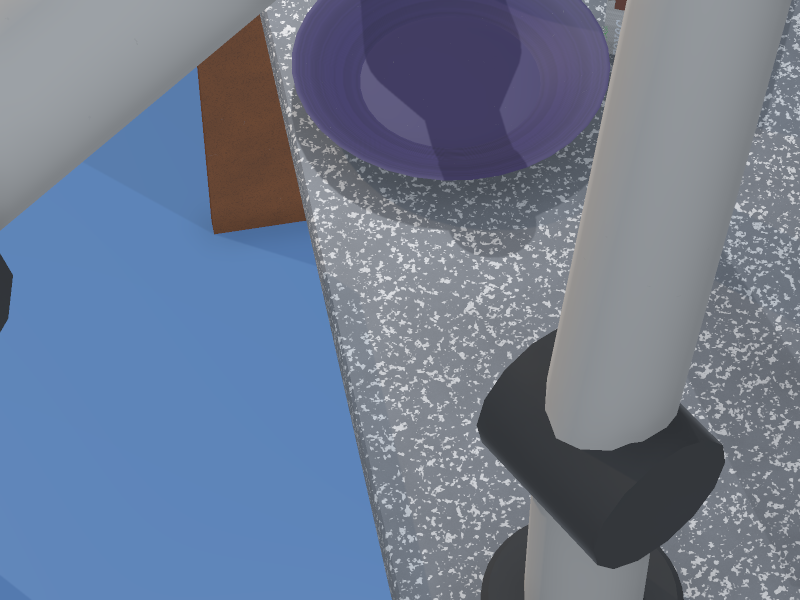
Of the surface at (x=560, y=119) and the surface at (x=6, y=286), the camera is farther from the surface at (x=560, y=119).
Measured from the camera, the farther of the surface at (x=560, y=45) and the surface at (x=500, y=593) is the surface at (x=560, y=45).
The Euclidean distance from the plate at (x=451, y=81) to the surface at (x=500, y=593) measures 0.42 metres.
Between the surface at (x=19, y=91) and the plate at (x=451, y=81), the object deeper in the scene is the plate at (x=451, y=81).
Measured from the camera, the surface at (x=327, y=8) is 1.65 metres away.
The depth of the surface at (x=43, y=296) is 2.58 metres.
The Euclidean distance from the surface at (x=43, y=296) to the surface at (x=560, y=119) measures 1.10 metres.
